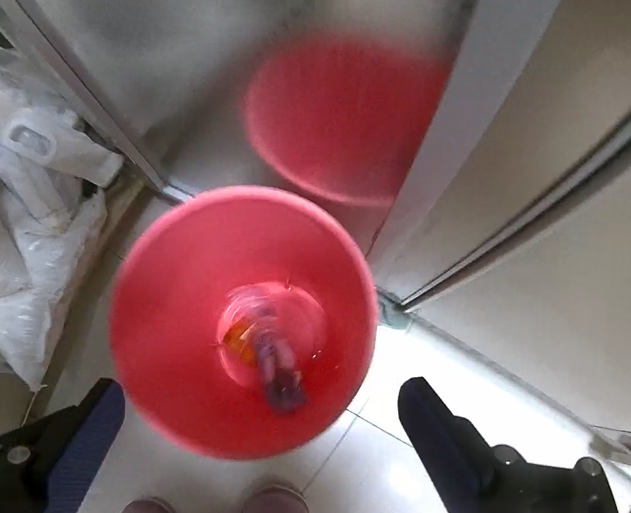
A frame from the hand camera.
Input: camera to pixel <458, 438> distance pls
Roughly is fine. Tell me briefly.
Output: The camera sees pixel <458, 438> at a depth of 70 mm.
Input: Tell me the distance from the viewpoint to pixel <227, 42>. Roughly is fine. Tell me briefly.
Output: Looking through the camera, pixel <227, 42> is about 151 mm away.
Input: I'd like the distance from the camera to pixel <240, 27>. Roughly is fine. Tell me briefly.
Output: Measured from the camera, pixel <240, 27> is 137 mm away.
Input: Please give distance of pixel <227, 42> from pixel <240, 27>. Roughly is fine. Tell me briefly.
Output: Pixel <240, 27> lies at a distance from pixel <227, 42> of about 17 mm.
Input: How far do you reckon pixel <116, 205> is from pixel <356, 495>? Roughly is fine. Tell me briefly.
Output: The actual distance between pixel <116, 205> and pixel <356, 495> is close to 483 mm.
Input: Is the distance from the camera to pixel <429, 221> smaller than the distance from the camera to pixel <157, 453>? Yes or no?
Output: yes
